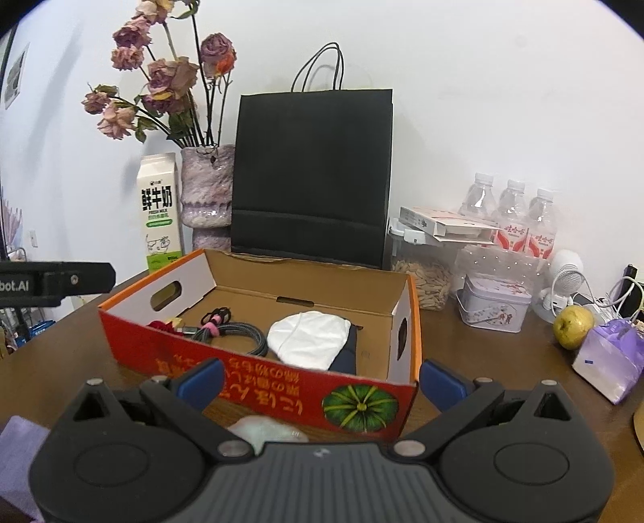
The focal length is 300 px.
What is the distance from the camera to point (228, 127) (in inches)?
20.74

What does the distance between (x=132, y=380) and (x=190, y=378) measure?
0.777ft

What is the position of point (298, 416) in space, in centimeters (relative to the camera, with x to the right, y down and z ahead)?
(-2.1, 10.8, 23.8)

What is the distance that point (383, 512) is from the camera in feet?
0.13

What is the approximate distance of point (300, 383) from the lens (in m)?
0.22

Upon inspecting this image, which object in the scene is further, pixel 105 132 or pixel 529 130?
pixel 529 130

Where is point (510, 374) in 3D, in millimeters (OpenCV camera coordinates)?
(231, 104, 307)

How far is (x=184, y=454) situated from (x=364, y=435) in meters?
0.21

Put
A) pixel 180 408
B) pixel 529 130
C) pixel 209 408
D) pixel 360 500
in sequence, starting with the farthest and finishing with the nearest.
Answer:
pixel 529 130
pixel 209 408
pixel 180 408
pixel 360 500

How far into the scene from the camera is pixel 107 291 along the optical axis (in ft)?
0.49

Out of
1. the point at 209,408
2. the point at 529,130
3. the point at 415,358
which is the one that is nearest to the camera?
the point at 415,358

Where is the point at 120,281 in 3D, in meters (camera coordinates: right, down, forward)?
(-0.651, -0.027, 0.800)

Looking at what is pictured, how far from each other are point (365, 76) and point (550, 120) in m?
0.35

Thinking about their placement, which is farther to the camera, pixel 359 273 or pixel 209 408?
pixel 359 273

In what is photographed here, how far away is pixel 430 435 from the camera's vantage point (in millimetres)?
61

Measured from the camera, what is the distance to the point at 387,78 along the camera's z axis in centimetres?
41.9

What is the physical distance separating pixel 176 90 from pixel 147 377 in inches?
15.79

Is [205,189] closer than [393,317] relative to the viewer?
No

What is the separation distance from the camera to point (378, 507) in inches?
1.56

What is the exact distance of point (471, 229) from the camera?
359 mm

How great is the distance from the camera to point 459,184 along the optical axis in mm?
462

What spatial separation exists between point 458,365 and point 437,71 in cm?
47.5

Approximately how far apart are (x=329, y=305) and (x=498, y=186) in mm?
362
